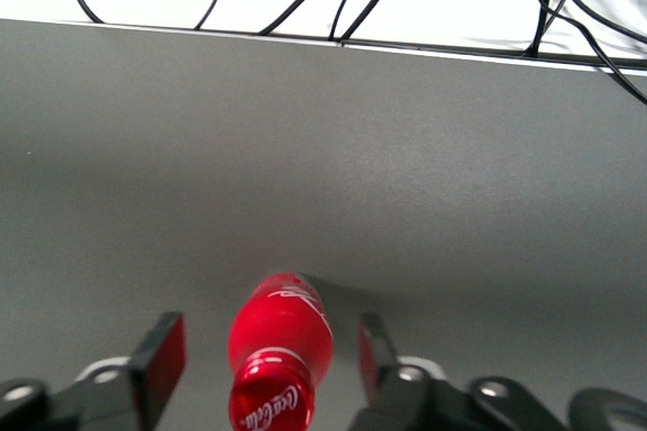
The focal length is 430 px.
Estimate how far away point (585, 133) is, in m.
0.336
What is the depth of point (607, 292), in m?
0.322
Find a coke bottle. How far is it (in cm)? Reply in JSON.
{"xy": [281, 335], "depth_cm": 17.4}
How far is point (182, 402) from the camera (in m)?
0.305
